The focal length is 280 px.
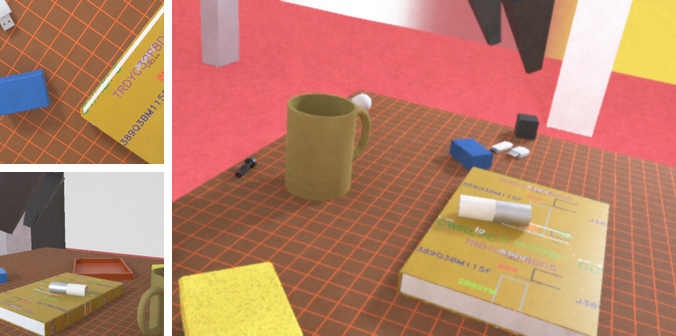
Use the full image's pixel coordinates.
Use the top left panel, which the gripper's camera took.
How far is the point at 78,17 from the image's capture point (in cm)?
27.3

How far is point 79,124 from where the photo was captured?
11.82 inches

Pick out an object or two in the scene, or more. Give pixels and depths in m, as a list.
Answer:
- block (20, 92): 0.265 m

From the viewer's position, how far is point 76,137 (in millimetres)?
304

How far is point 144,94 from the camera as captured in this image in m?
0.273

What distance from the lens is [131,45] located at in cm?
28.2

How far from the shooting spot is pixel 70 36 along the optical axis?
27.7 cm

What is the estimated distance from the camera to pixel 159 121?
281mm

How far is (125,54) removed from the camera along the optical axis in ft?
0.931
